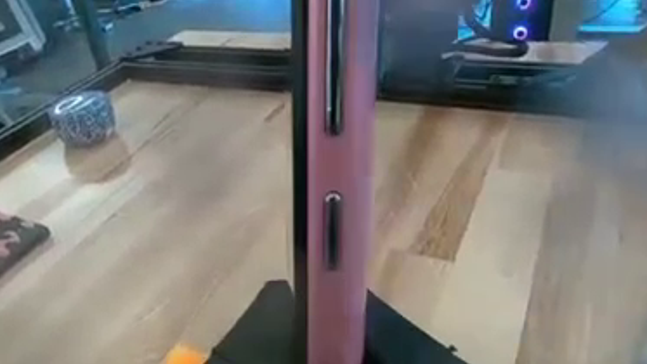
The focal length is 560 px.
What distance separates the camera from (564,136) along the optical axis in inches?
20.57

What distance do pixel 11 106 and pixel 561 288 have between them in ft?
9.832

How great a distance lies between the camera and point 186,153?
0.549 meters

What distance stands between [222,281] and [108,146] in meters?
0.275

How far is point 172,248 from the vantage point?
0.415m

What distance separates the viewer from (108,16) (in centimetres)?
359.0

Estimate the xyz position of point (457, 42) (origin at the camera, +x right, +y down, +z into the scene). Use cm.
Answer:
(12.8, -13.5, 57.1)

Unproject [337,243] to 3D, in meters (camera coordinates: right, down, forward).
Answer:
(0.002, 0.008, 0.073)

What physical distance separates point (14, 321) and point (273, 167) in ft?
0.822

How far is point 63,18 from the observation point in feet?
10.834

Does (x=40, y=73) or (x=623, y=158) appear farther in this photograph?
(x=40, y=73)

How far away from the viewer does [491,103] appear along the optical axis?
576 millimetres

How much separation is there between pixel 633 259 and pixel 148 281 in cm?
32.1

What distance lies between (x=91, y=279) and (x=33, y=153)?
25.3 centimetres

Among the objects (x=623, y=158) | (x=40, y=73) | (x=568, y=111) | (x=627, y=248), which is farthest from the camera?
(x=40, y=73)

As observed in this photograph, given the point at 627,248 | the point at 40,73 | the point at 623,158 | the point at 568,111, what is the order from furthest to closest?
the point at 40,73 > the point at 568,111 > the point at 623,158 > the point at 627,248

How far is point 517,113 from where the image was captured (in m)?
0.569

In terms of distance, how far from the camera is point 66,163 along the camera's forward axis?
1.795 ft

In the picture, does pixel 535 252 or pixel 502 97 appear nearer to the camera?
pixel 535 252

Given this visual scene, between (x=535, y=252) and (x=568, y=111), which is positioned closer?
(x=535, y=252)

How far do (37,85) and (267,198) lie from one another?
2.933m

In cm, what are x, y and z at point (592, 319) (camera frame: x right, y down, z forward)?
(15.2, 7.9, 33.1)

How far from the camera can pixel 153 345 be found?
1.084 feet
